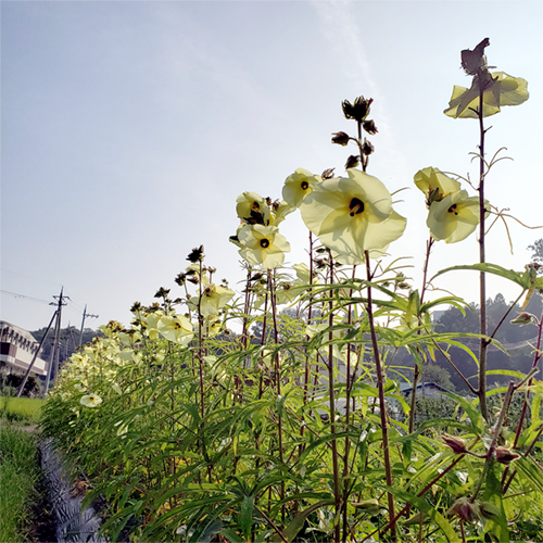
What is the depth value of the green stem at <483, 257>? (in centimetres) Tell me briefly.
That's 85.3 centimetres.

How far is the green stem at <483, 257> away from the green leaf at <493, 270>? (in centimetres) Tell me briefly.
My estimate is 11.2 centimetres.

